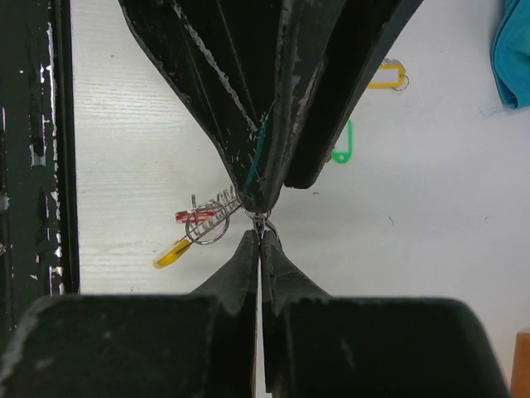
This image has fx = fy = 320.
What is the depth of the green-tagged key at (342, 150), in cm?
32.0
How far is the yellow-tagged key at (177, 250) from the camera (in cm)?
29.0
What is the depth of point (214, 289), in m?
0.082
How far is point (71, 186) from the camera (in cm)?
28.2
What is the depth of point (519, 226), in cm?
37.1
